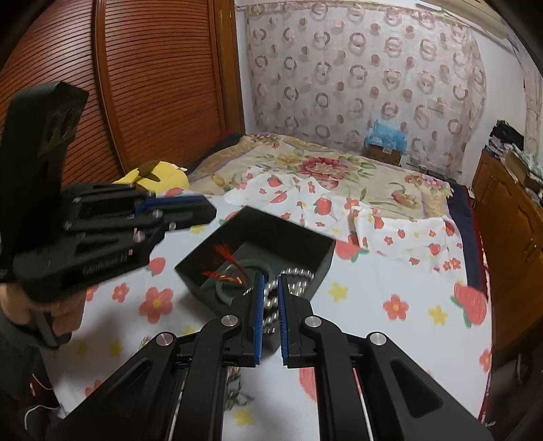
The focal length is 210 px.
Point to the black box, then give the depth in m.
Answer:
(299, 251), 0.256 m

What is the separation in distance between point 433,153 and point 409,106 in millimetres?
468

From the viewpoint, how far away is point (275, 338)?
0.160 meters

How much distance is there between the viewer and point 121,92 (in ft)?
1.838

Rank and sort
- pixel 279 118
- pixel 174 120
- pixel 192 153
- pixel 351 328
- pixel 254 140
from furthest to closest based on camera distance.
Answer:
pixel 279 118, pixel 254 140, pixel 192 153, pixel 174 120, pixel 351 328

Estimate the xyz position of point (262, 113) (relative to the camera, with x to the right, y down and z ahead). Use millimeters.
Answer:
(-88, -1253, 2031)

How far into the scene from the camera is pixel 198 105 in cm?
97.6

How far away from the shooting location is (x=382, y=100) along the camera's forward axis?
137.8 cm

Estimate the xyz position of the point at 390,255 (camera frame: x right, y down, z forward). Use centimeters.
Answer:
(36.4, 8.3, 56.2)

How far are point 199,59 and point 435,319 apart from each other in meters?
1.374

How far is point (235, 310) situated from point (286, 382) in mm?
135

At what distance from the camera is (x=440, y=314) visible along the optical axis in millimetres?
183

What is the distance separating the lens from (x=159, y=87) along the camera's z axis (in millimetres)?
716

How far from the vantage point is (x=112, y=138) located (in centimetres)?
64.7

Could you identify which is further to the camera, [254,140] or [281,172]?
[254,140]

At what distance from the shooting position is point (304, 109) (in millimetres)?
1785

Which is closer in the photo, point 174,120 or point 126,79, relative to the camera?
point 126,79

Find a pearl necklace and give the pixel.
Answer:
(296, 287)

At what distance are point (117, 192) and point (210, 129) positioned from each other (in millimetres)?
1181
